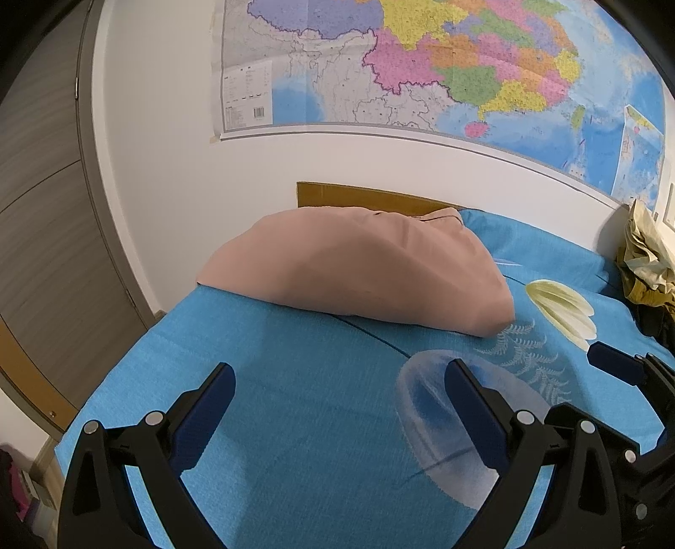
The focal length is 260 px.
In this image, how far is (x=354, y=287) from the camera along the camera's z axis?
0.717 ft

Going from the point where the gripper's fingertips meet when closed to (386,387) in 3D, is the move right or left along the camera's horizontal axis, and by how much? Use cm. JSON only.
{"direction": "right", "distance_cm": 3.5}

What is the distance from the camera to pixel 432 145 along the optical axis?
1.085ft

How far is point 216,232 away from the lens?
0.62m

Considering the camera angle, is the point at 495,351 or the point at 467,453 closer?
the point at 467,453

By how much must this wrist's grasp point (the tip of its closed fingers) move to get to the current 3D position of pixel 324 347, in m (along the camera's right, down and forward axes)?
(-0.012, 0.010, 0.077)

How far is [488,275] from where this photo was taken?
0.23 meters

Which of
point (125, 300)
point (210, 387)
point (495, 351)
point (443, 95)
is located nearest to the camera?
point (210, 387)

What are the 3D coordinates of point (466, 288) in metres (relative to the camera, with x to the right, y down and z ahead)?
(0.112, -0.004, 0.208)

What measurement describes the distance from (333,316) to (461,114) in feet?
1.12

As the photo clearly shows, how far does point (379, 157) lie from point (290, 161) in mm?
169

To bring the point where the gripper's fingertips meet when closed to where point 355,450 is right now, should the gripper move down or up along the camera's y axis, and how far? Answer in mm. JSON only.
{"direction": "down", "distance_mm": 64}

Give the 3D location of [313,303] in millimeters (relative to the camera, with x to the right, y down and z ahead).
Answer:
(-23, 10, 229)

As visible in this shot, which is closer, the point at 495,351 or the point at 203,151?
the point at 495,351

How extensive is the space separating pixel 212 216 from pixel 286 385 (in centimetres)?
57.1

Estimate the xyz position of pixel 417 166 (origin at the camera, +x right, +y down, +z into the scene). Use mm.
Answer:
(124, -198, 359)

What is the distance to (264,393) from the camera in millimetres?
171

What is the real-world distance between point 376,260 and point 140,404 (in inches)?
9.36

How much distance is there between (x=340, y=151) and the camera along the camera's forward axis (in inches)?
15.41

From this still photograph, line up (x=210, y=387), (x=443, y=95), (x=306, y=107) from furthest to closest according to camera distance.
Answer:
(x=306, y=107)
(x=443, y=95)
(x=210, y=387)

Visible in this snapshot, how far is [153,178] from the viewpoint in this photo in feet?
1.97

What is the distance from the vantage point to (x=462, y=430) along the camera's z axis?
14.7 cm

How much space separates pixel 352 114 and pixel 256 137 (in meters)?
0.20

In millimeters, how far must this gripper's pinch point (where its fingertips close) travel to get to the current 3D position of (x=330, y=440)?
62

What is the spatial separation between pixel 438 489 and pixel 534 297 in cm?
26.2

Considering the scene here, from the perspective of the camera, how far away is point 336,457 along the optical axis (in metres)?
0.14

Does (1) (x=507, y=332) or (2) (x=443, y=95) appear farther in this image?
(2) (x=443, y=95)
